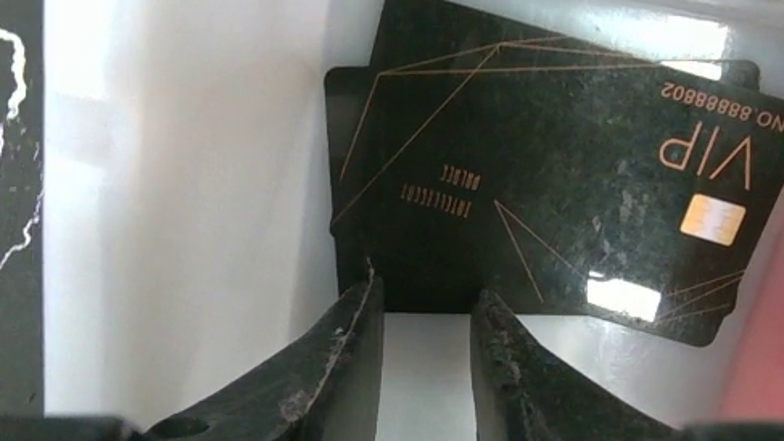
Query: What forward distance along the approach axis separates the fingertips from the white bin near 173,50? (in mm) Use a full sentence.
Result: In the gripper's forward direction, the gap from the tips to the white bin near 173,50 measures 37 millimeters.
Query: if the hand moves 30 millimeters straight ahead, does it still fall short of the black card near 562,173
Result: nope
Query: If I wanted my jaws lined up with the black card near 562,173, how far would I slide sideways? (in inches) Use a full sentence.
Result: Measured sideways from the fingers, the position of the black card near 562,173 is 1.1 inches to the right.
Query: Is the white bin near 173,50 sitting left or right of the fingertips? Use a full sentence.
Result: Relative to my fingers, the white bin near 173,50 is on my left.
